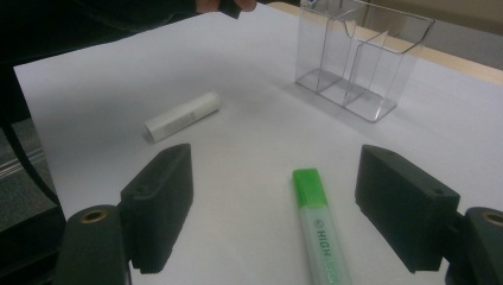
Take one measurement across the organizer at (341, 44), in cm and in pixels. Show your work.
True size ≈ 13.0 cm
Opposite edges: (297, 44), (409, 72)
Size in the image = √((409 - 297)² + (72 - 44)²) = 115 px
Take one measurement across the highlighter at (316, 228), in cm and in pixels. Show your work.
True size ≈ 2.3 cm
Opposite edges: (304, 232), (332, 224)
Size in the image = √((332 - 304)² + (232 - 224)²) = 29 px
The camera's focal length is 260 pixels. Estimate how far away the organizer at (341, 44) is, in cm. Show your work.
Depth = focal length · true size / size in the image = 260 · 13.0 / 115 = 29.4 cm
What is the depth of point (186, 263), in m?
0.195
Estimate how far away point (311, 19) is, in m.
0.290
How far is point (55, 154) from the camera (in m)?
0.280
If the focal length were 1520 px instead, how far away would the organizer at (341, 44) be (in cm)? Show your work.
Depth = focal length · true size / size in the image = 1520 · 13.0 / 115 = 171.8 cm
